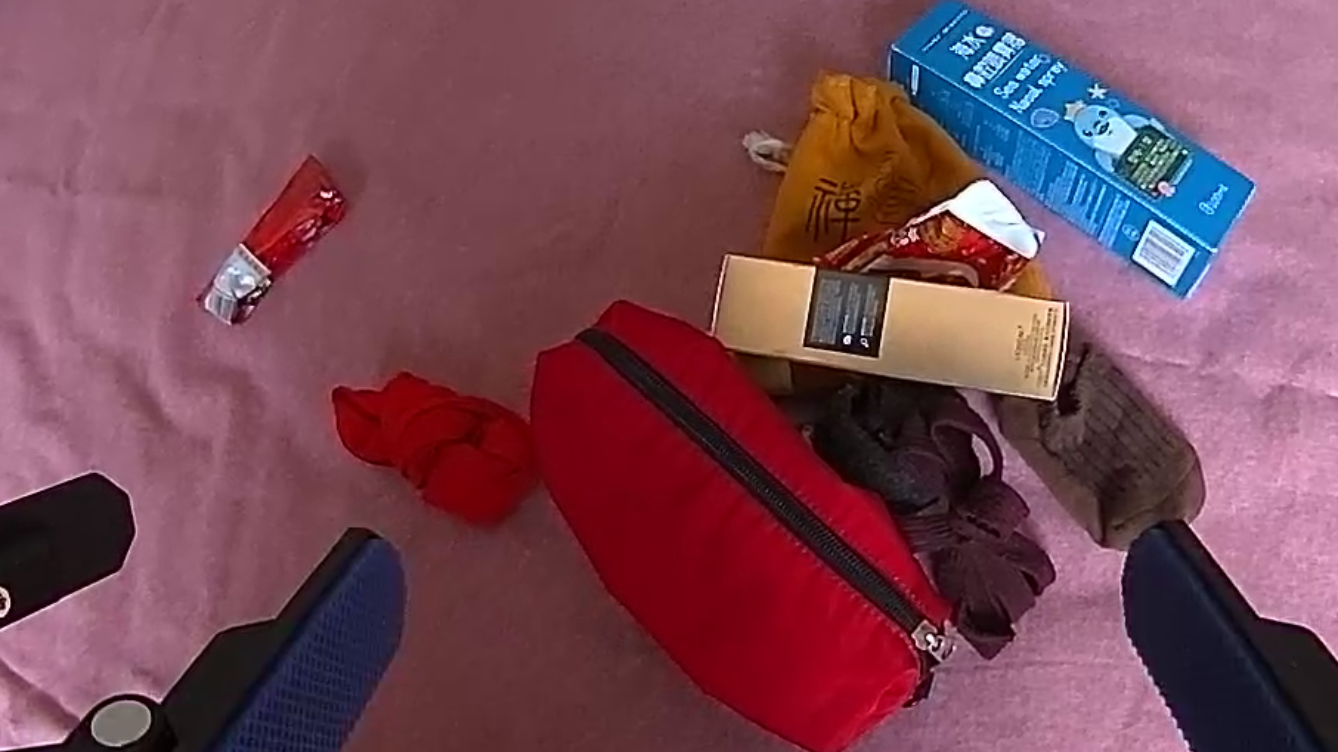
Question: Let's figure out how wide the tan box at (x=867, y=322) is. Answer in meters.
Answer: 0.03 meters

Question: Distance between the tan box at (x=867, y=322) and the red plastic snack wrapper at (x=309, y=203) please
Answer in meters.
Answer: 0.31 meters

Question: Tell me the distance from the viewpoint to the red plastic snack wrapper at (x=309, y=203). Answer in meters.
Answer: 0.43 meters

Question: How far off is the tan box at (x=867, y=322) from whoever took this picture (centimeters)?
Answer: 31 centimeters

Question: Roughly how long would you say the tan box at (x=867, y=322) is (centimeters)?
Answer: 12 centimeters

